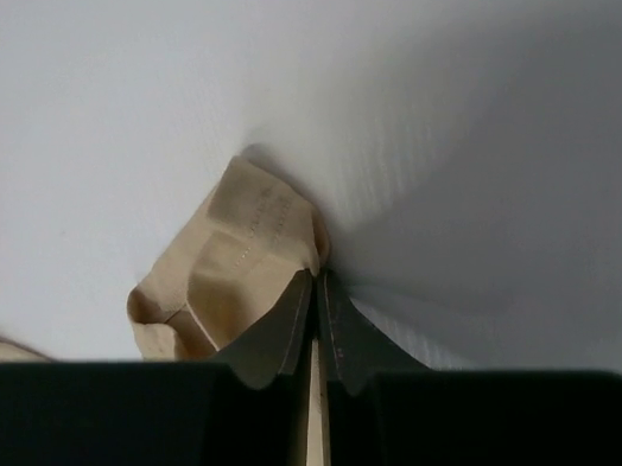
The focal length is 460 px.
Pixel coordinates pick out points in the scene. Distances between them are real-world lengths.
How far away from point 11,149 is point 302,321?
279 mm

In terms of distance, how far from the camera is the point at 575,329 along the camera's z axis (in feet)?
0.351

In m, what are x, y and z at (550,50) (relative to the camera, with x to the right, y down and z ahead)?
(0.049, -0.037, 0.092)

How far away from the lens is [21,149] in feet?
0.918

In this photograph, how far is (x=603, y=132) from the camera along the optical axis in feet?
0.299

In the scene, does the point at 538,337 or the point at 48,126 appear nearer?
the point at 538,337

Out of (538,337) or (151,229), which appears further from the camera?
(151,229)

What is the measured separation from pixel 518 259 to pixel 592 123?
1.36 inches

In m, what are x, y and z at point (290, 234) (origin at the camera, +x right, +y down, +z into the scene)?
(-0.006, 0.000, 0.139)

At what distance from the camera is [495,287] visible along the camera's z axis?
116mm

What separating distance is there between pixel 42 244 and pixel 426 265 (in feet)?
0.917

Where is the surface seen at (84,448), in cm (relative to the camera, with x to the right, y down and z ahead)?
(-1.5, 1.4, 3.1)

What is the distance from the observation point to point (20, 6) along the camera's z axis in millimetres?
223

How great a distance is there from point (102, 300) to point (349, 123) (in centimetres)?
21.0

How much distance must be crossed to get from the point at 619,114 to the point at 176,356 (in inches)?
6.96

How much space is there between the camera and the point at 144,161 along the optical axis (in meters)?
0.198

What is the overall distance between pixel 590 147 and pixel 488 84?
2.5 centimetres

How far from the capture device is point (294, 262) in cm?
14.2

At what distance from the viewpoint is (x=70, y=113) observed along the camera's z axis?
8.88 inches

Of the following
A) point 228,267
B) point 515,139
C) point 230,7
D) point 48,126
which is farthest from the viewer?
point 48,126

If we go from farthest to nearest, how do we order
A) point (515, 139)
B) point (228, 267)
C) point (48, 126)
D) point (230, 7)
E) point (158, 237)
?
1. point (48, 126)
2. point (158, 237)
3. point (228, 267)
4. point (230, 7)
5. point (515, 139)

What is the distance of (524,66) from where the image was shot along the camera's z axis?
9.6 centimetres

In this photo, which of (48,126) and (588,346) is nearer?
(588,346)
